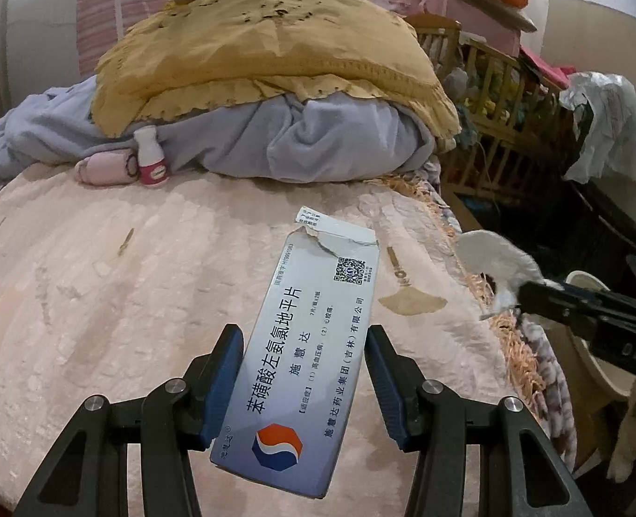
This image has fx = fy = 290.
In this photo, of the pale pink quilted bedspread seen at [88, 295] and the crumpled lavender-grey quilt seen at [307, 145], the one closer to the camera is the pale pink quilted bedspread.
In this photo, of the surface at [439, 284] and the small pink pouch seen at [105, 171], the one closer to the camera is the surface at [439, 284].
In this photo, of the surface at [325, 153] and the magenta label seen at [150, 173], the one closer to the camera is the surface at [325, 153].
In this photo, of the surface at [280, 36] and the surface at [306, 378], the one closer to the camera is the surface at [306, 378].
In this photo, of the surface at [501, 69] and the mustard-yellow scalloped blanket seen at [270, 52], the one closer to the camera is the mustard-yellow scalloped blanket seen at [270, 52].
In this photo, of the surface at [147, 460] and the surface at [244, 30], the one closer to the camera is the surface at [147, 460].
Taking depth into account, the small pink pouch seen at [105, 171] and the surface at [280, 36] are 392 mm apart.
